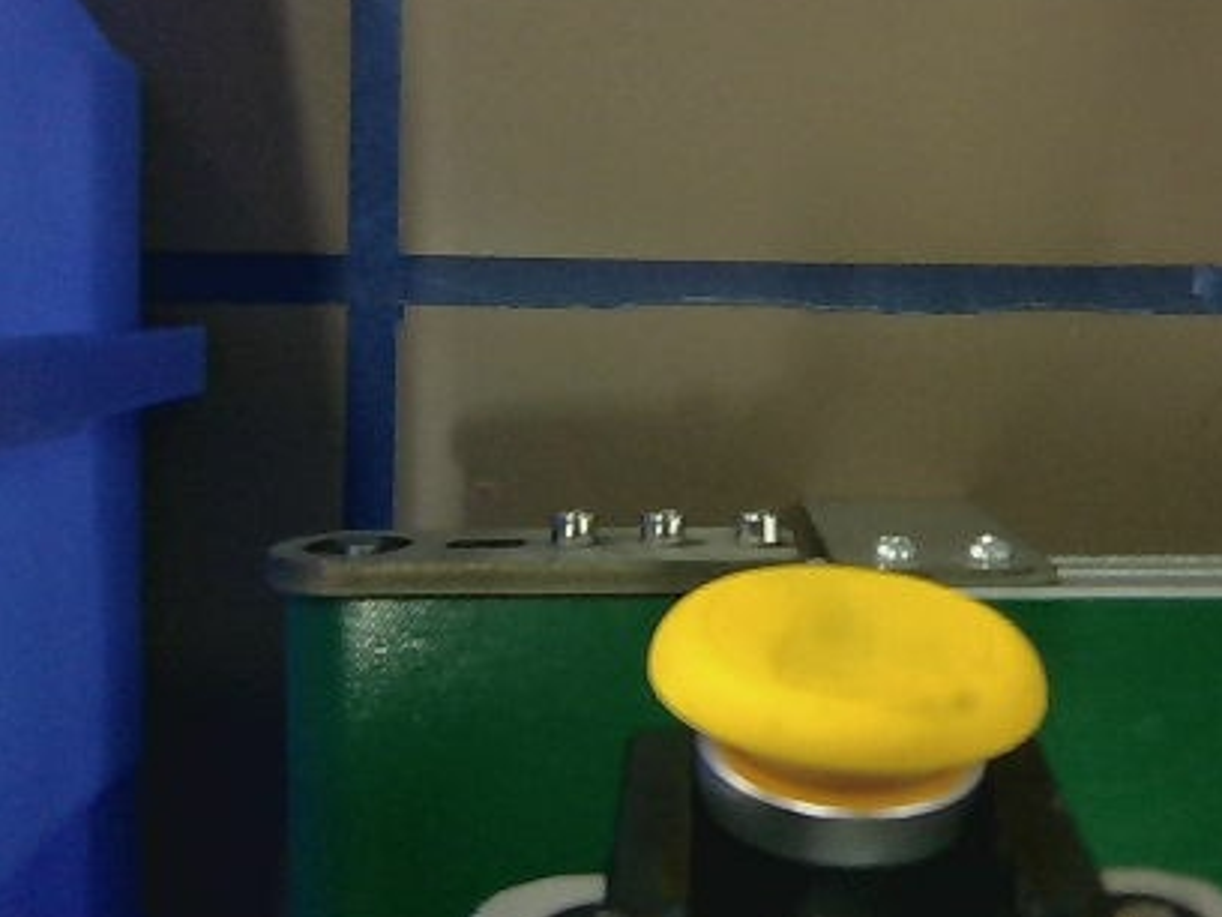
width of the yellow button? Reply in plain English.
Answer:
To fit around the yellow button, the fingers should spread 1.6 in.
